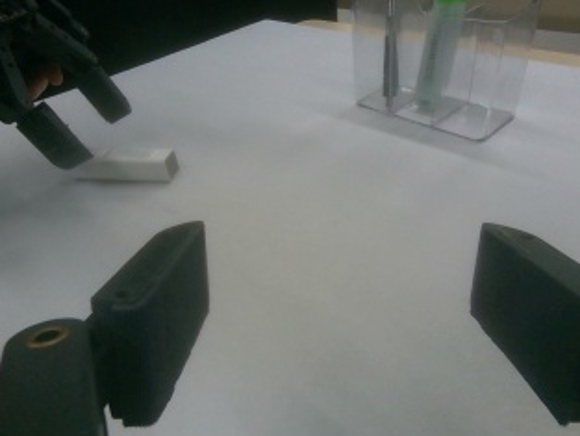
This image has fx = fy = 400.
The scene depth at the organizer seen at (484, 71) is 268 mm.
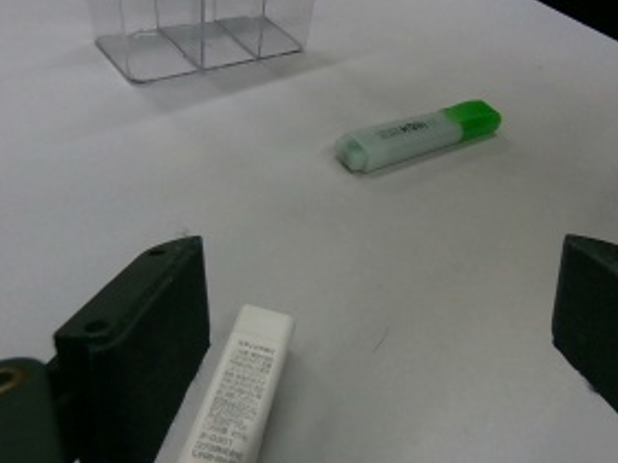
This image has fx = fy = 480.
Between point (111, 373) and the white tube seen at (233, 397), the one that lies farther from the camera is the white tube seen at (233, 397).
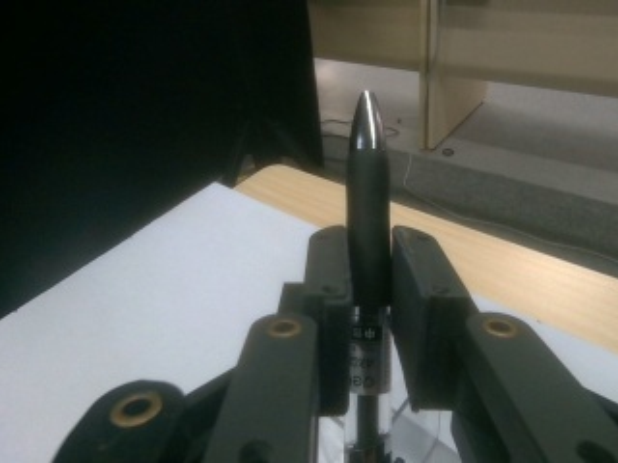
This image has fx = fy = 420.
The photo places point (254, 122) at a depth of 1446 mm.
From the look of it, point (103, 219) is 1066 mm from the camera.
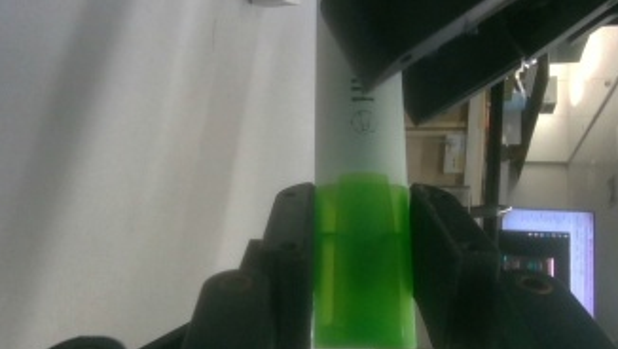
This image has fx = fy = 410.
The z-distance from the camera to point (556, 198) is 3728 mm.
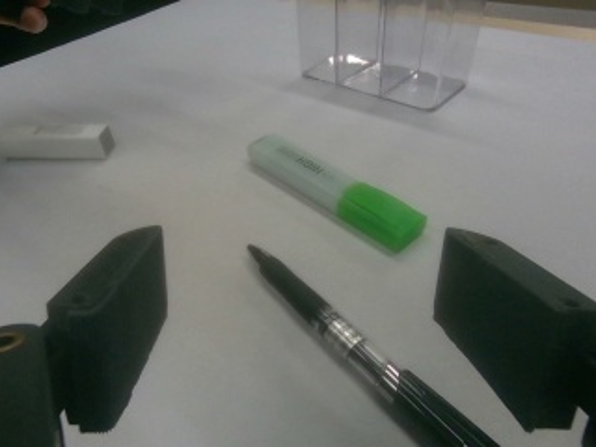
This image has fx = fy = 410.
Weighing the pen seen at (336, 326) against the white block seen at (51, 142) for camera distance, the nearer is the pen.
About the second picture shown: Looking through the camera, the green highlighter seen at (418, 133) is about 269 mm away.
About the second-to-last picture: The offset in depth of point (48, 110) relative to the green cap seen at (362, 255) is 37 mm.
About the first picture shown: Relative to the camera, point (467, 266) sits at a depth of 211 mm.
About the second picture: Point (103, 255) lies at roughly 196 mm from the camera.
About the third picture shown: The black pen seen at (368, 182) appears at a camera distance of 87 mm.
